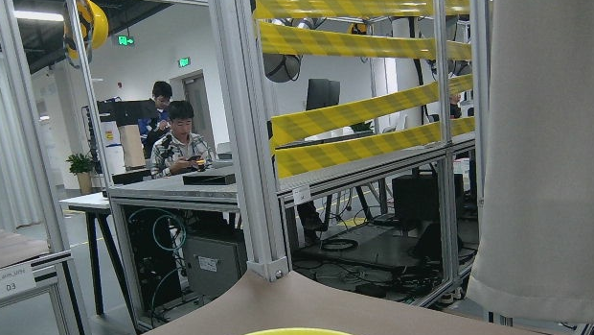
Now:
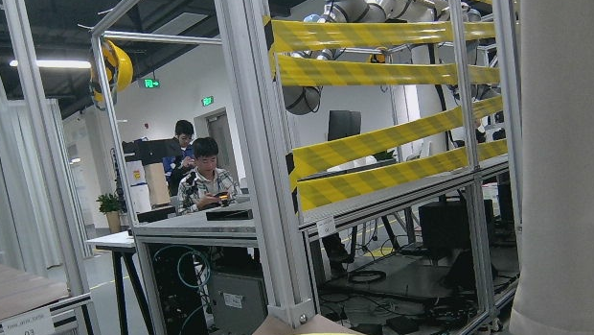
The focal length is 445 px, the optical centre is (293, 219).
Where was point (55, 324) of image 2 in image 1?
[36, 279]
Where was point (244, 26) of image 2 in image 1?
[233, 0]
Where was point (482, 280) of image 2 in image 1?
[448, 251]
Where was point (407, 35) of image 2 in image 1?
[388, 7]
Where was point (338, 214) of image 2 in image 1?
[314, 182]
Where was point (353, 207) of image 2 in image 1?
[328, 177]
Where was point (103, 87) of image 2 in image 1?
[78, 45]
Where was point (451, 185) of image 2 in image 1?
[425, 159]
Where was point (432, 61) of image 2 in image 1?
[412, 35]
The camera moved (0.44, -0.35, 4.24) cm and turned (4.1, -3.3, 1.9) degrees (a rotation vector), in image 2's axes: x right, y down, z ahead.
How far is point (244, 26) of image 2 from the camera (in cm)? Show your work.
In image 1: (233, 0)
Lens distortion: small
Corrected for the turn = (233, 0) rotated by (-4.1, 3.3, -1.9) degrees = (254, 41)
Parallax in y = 41 - 26 = 15 px
Pixels from centre = 41 - 219 = -178 px
Depth = (focal length * move down - pixels from centre * move ahead) / parallax = (445 * (-0.35) - (-178) * 4.24) / 15 = (-155.75 - (-754.72)) / 15 = 598.97 / 15 = 39.9 cm
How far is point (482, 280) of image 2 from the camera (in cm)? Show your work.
In image 1: (448, 251)
Lens distortion: small
Corrected for the turn = (448, 251) rotated by (-4.1, 3.3, -1.9) degrees = (480, 279)
Parallax in x = 480 - 482 = -2 px, too small to triangulate
Estimated depth: about 220.2 cm
